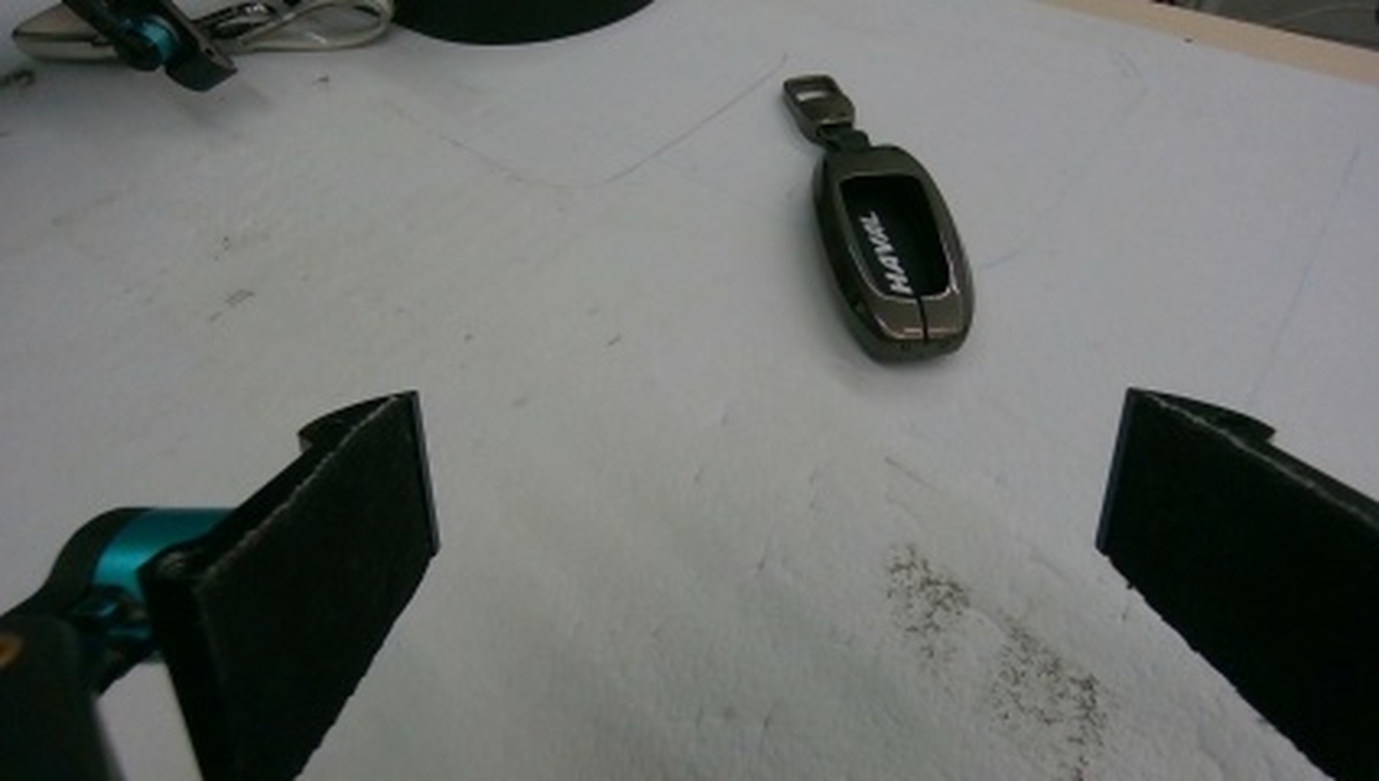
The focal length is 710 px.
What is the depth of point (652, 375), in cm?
19.7
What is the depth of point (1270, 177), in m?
0.24
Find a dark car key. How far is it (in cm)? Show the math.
Pixel: (892, 245)
Endpoints: (820, 231), (937, 194)
Apparent span = √((937 − 820)² + (231 − 194)²) = 123 px
Physical span ≈ 3.6 cm
Distance from the camera = focal length × physical span ÷ apparent span = 710 × 3.6 ÷ 123 = 20.8 cm
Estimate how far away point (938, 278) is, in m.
0.19
